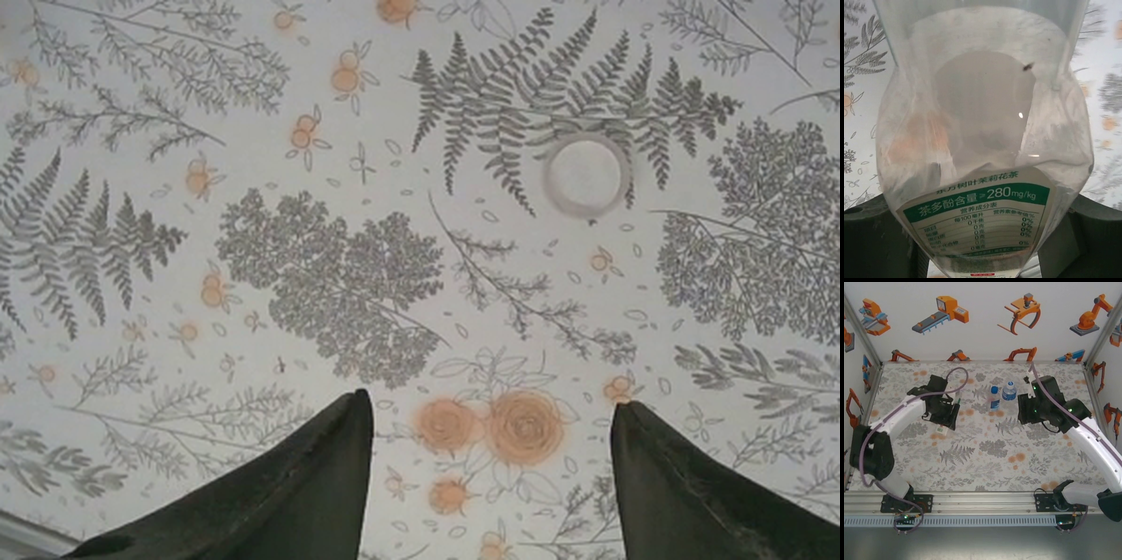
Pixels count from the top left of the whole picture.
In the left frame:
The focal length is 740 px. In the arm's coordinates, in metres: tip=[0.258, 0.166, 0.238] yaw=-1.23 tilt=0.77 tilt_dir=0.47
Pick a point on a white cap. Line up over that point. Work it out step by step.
White cap: pixel (585, 173)
Going straight down, the gripper lands at: (554, 306)
Error right in the picture ≈ 0.015 m
Error up in the picture ≈ 0.065 m
Picture right, in the arm's axes = (cos(yaw), sin(yaw)) = (cos(-1.23), sin(-1.23)) = (0.334, -0.942)
Picture up, in the arm's axes = (-sin(yaw), cos(yaw)) = (0.942, 0.334)
Move = error right × picture right + error up × picture up = 0.015 × (0.334, -0.942) + 0.065 × (0.942, 0.334) = (0.066, 0.008) m
Goal = tip + move = (0.258, 0.166) + (0.066, 0.008) = (0.324, 0.174) m
Length of the move = √(0.066² + 0.008²) = 0.066 m
Lined up already (within 0.02 m)? 0.066 ≥ 0.02, so no
